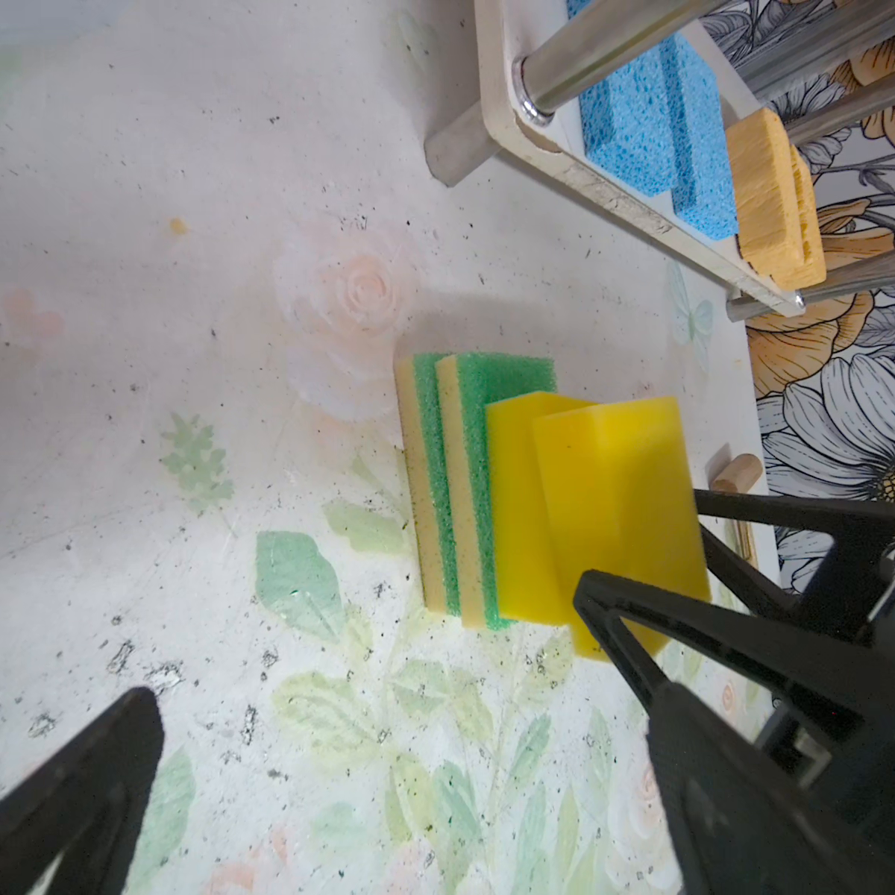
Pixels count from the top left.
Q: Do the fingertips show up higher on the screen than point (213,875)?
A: Yes.
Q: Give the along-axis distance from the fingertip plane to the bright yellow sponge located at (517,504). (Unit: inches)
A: I'd say 4.4 inches.
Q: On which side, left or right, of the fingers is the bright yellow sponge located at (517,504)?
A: The bright yellow sponge located at (517,504)? right.
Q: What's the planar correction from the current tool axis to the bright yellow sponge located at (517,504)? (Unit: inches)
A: It's 1.8 inches to the right and 1.2 inches down in the gripper's frame.
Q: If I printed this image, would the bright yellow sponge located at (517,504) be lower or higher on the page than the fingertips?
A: The bright yellow sponge located at (517,504) is higher in the image.
